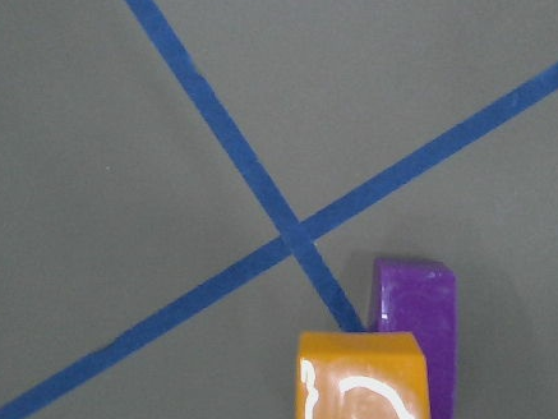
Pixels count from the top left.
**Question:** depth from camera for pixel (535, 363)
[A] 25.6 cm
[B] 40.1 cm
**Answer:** [A] 25.6 cm

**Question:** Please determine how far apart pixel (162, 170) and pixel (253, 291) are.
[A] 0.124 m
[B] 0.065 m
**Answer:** [B] 0.065 m

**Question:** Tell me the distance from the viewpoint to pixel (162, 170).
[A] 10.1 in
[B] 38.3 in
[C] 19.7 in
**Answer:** [A] 10.1 in

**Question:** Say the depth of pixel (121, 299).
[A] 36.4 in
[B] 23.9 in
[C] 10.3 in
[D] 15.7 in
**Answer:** [C] 10.3 in

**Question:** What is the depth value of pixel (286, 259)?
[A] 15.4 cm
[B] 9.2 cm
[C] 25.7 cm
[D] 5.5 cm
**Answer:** [C] 25.7 cm

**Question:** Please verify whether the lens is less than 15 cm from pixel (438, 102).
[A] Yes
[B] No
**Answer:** [B] No

